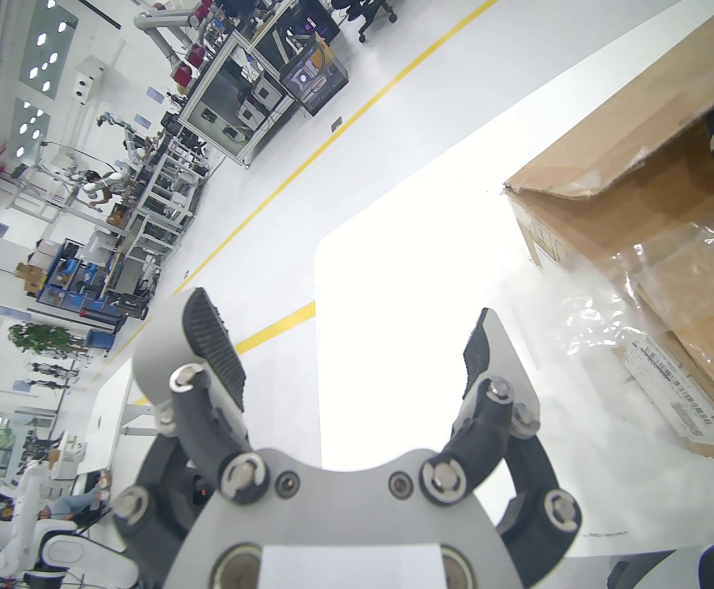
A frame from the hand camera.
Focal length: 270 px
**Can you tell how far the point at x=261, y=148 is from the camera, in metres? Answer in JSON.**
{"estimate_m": 3.404}

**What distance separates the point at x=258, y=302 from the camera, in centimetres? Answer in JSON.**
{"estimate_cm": 210.1}

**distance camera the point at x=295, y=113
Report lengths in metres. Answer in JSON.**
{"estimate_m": 3.036}

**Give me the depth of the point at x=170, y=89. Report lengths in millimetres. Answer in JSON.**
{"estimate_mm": 4753}

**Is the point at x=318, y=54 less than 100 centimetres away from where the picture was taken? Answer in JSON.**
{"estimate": false}

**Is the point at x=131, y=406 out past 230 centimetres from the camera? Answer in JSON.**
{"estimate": false}

